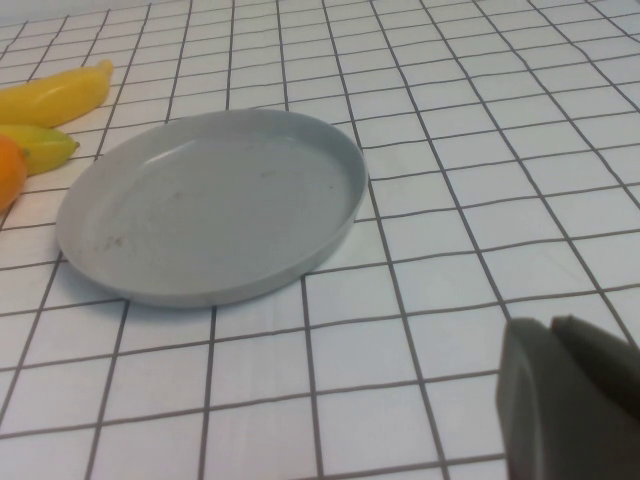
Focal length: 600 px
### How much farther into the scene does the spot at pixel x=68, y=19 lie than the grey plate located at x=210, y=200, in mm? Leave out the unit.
306

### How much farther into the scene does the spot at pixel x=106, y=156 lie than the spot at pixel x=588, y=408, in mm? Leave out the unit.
334

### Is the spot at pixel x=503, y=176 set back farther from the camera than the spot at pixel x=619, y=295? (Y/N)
Y.

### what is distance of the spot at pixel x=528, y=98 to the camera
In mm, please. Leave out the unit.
457

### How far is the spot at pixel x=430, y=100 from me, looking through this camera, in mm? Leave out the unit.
471

